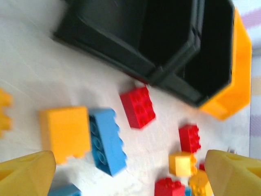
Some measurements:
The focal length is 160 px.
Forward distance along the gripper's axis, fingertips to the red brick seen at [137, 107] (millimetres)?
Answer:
101 millimetres
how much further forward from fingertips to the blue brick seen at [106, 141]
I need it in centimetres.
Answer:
4.8 centimetres
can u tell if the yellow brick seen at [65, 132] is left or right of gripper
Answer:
left
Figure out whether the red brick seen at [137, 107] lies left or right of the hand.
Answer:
right
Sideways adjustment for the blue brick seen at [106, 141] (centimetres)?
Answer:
2.1 centimetres left
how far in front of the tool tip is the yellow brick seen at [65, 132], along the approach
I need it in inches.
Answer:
1.2 inches
